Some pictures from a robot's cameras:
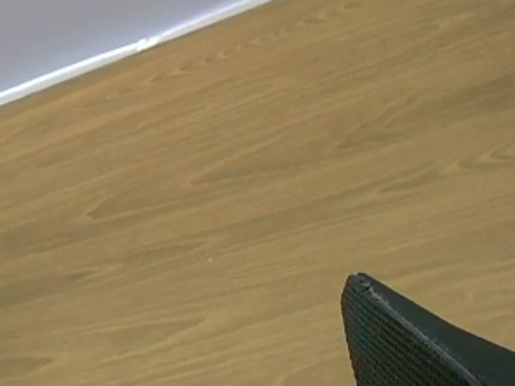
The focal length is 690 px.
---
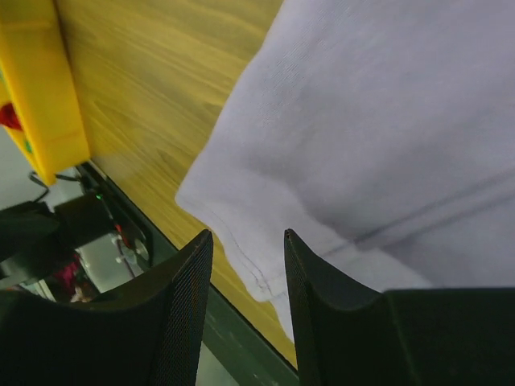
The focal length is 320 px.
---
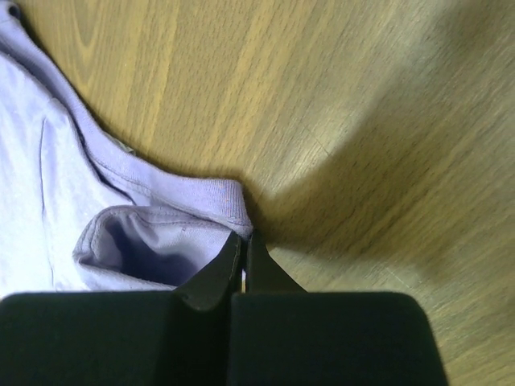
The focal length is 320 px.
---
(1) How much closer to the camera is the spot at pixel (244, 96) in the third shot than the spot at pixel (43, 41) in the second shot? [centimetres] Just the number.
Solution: 18.4
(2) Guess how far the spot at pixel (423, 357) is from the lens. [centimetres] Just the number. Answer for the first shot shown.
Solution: 10.6
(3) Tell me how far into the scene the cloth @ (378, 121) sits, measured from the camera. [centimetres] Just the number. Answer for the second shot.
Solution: 12.2
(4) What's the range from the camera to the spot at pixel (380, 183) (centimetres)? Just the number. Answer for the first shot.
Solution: 53.2
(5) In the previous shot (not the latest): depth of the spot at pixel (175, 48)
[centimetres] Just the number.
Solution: 19.9
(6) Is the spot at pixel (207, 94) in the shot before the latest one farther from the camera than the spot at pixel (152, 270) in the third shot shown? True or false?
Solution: True
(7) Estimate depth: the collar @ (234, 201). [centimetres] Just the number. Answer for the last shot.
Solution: 14.4
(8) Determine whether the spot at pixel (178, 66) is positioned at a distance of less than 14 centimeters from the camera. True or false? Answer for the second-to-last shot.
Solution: False
